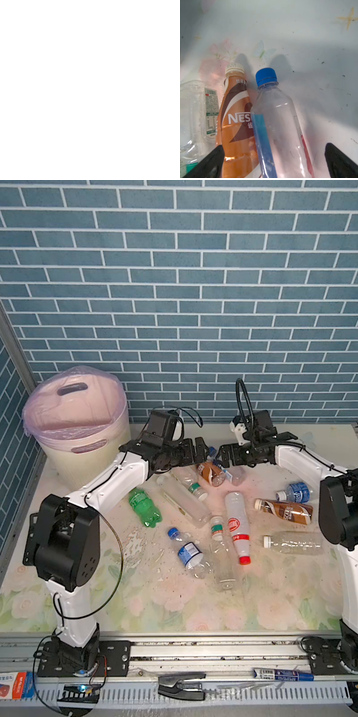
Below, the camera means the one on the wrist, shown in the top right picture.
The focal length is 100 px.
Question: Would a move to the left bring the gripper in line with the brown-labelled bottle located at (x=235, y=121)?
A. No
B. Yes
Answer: B

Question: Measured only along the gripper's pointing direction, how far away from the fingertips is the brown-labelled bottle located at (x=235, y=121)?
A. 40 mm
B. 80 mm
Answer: A

